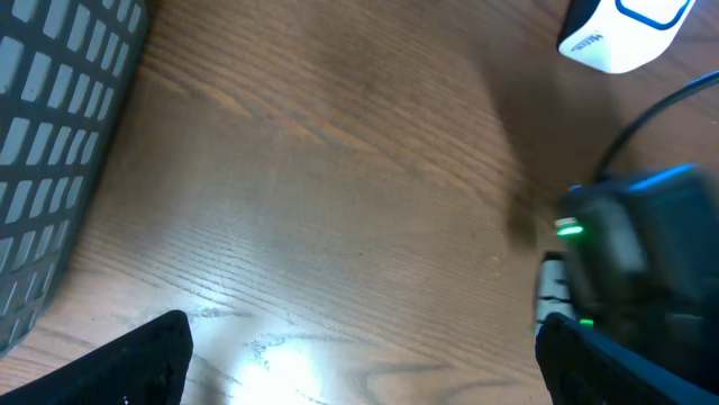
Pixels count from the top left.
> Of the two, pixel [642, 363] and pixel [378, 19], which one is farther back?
pixel [378, 19]
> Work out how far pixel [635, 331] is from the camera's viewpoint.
6.5 in
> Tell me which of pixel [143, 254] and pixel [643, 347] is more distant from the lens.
pixel [143, 254]
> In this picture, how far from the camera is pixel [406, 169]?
15.0 in
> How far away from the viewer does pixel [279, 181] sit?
14.1 in
